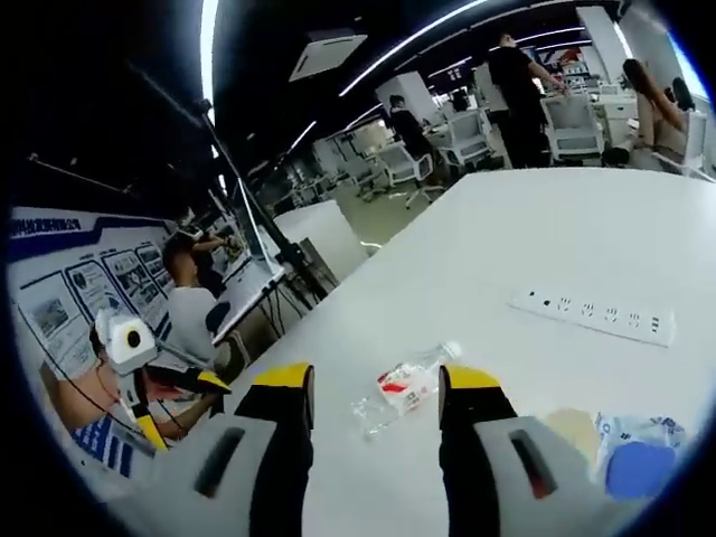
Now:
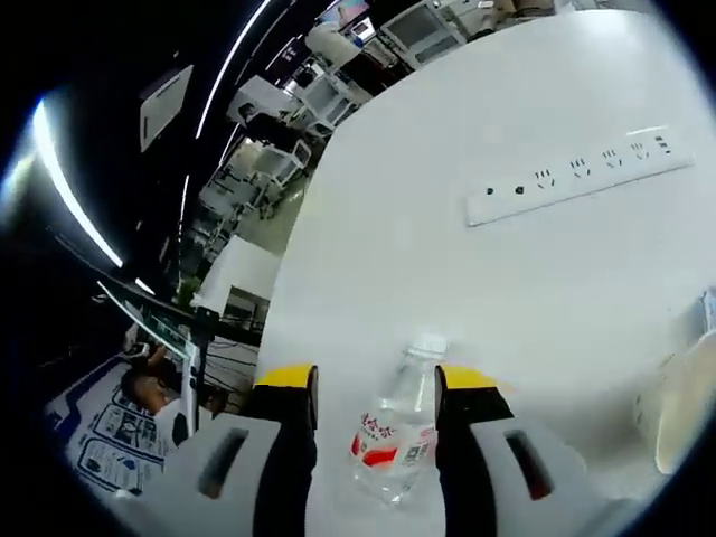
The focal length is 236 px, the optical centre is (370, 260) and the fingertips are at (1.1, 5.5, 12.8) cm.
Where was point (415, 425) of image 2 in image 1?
[424, 376]
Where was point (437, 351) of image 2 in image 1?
[455, 354]
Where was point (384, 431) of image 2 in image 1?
[407, 373]
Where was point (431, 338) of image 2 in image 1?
[454, 345]
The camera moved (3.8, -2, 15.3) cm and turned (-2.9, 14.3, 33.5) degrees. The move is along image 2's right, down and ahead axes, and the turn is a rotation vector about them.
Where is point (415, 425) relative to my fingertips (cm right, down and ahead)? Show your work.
Match in image 1: (424, 376)
Lens distortion: too large to triangulate
Depth ≈ 13.3 cm
Right of the camera ≈ 3.1 cm
Down from the camera ≈ 11.6 cm
Offset = (right, down, depth) - fingertips = (3.1, 11.6, 13.3) - (1.1, 5.5, 12.8) = (2.0, 6.1, 0.5) cm
Would the fingertips close on that exact spot? no
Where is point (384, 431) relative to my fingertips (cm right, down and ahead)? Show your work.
Match in image 1: (407, 373)
Lens distortion: too large to triangulate
Depth ≈ 13.5 cm
Right of the camera ≈ 1.0 cm
Down from the camera ≈ 12.2 cm
Offset = (right, down, depth) - fingertips = (1.0, 12.2, 13.5) - (1.1, 5.5, 12.8) = (-0.1, 6.7, 0.7) cm
Would the fingertips close on that exact spot? no
